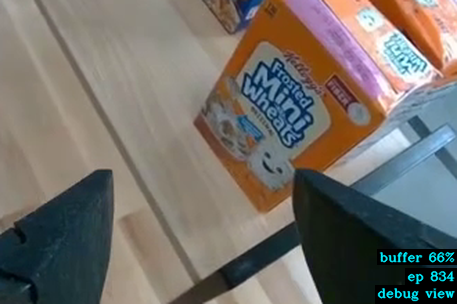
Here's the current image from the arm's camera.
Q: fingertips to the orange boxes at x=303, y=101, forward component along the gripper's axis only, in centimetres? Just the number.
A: 8.3
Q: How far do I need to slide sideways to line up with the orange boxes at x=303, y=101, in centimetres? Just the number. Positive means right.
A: 4.7
